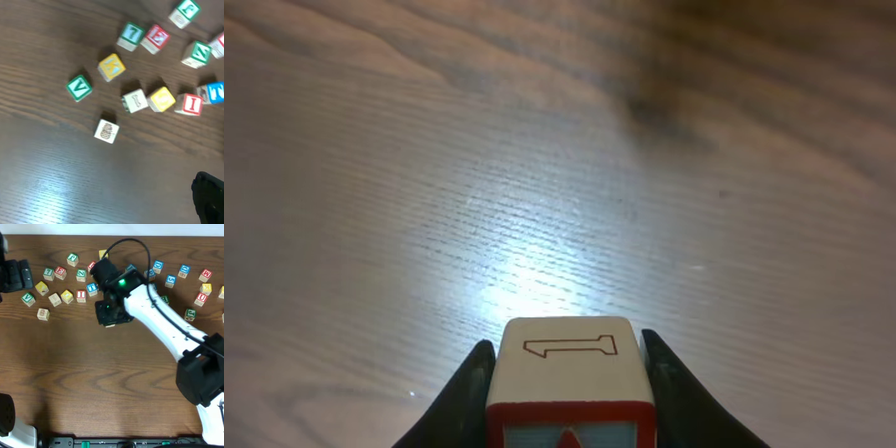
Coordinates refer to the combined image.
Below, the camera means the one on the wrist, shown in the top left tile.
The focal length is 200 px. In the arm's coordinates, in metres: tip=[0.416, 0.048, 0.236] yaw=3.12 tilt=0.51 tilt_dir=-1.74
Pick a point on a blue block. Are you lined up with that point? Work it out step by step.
Blue block: at (217, 93)
Where the gripper would land: (81, 138)
Gap right in the image ~ 0.215 m
Gap up in the image ~ 0.076 m
Image right, in the arm's axes = (cos(yaw), sin(yaw)) = (cos(3.12), sin(3.12)) = (-1.000, 0.022)
Image up, in the arm's axes = (-sin(yaw), cos(yaw)) = (-0.022, -1.000)
Move = gap right * image right + gap up * image up = 0.215 * (-1.000, 0.022) + 0.076 * (-0.022, -1.000) = (-0.217, -0.071) m
Target = tip + move = (0.416, 0.048) + (-0.217, -0.071) = (0.199, -0.023) m
Distance to move = sqrt((-0.217)**2 + (-0.071)**2) = 0.228 m
Lined up (within 0.02 m)? 0.228 >= 0.02, so no
